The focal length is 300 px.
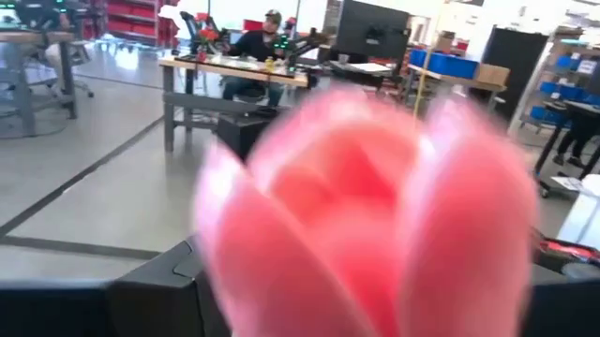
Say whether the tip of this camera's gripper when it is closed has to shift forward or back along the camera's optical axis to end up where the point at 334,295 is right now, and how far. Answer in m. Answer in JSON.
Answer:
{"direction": "back", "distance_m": 0.053}

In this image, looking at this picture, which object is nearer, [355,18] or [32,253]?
[32,253]

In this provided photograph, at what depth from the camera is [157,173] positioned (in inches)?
93.15

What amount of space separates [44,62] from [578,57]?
7064 mm

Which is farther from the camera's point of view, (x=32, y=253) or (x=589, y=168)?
(x=589, y=168)

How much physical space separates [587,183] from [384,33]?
6.270 ft

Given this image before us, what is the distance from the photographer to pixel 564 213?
2813 mm

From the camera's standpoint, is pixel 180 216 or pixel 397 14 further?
pixel 397 14

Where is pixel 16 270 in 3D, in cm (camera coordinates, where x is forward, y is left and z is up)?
(140.1, 130.2, -48.4)

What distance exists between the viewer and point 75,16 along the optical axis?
291.3 cm

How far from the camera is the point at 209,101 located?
98.10 inches

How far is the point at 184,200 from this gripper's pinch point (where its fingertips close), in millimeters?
2155

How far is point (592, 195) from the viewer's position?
2026mm

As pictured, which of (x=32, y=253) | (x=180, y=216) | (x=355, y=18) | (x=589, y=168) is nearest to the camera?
(x=32, y=253)

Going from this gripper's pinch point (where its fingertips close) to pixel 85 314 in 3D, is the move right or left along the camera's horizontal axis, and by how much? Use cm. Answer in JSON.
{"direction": "left", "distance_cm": 3.4}

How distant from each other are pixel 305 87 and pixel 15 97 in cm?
243.0

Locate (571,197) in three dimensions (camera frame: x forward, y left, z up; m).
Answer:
(3.138, -2.842, -0.327)

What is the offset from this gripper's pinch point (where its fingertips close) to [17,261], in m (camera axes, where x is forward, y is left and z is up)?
(1.335, 1.349, -0.440)

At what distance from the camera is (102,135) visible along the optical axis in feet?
9.223

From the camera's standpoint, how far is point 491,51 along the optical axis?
14.820ft

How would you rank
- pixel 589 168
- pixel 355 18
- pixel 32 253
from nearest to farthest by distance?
pixel 32 253, pixel 355 18, pixel 589 168

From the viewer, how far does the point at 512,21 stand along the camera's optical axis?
4.740 m

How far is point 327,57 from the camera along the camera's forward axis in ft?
9.529

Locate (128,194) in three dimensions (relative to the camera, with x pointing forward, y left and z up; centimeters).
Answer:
(207.2, 115.3, -19.5)

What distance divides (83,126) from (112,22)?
10.798 ft

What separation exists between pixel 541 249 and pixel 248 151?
1803 millimetres

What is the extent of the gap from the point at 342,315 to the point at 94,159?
9.323ft
